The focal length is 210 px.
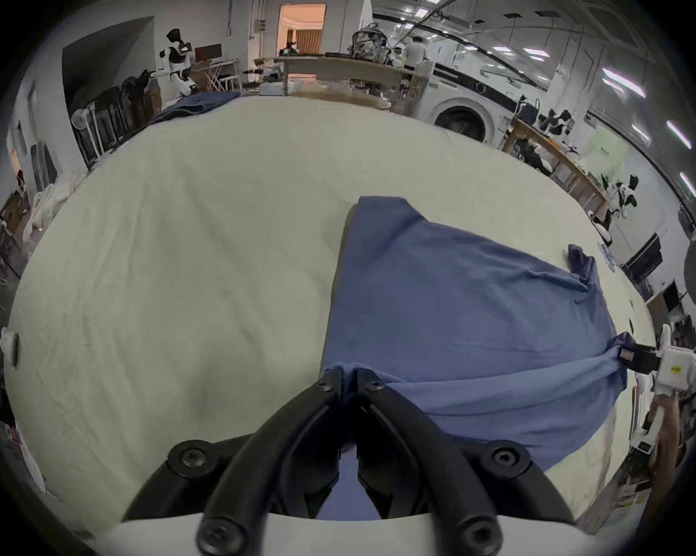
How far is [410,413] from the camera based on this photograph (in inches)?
2.85

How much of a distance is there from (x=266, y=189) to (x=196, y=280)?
0.14 m

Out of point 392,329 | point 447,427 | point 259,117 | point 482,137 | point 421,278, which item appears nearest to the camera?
point 447,427

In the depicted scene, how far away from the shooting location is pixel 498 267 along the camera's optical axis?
0.23 metres

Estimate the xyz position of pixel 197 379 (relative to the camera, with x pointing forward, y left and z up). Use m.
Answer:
(0.121, 0.111, -0.076)

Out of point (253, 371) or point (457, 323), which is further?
point (457, 323)

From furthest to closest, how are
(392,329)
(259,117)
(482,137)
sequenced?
(482,137), (259,117), (392,329)

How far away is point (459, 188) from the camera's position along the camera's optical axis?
331mm

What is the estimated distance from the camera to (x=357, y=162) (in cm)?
31.0

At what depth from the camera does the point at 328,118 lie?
43.2cm

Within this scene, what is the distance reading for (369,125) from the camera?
0.44 meters

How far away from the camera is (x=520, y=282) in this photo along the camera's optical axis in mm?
231

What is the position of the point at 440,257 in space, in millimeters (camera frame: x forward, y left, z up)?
(220, -101, 22)

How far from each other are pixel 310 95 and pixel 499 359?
1737 mm

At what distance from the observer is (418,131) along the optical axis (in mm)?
488

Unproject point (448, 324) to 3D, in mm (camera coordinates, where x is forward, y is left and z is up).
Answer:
(182, -93, -44)

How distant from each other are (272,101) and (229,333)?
0.73m

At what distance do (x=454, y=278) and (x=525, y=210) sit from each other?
36.0 centimetres

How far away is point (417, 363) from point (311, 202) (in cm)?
20.2

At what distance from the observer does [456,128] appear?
3.324ft

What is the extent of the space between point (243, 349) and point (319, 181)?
8.78 inches

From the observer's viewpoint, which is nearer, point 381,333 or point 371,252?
point 381,333
